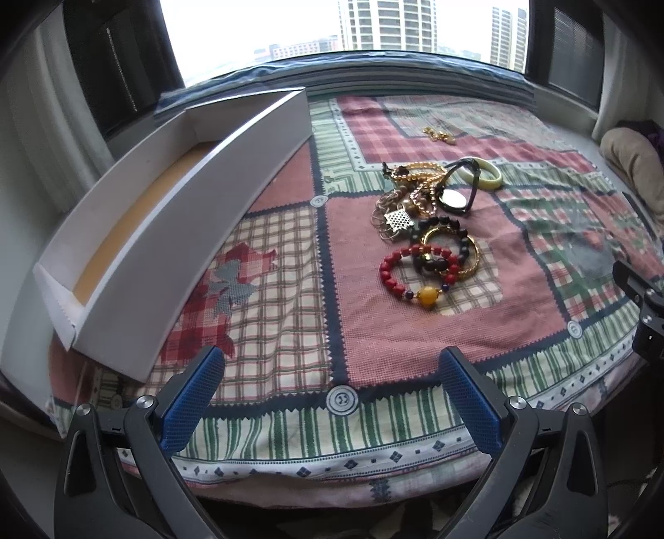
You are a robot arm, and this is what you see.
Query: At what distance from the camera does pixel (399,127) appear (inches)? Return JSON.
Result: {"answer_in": 17.3}
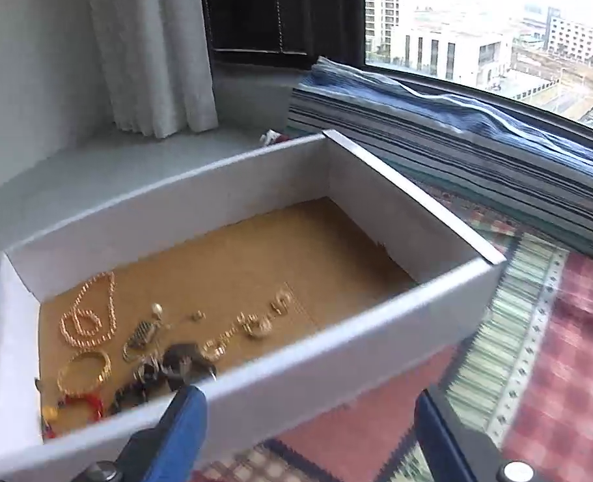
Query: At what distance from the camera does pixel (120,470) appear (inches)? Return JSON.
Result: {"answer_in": 2.8}
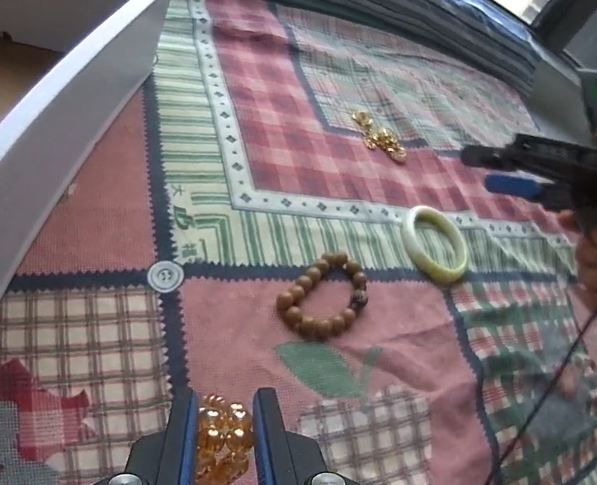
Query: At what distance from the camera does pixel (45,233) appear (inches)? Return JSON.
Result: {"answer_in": 9.7}
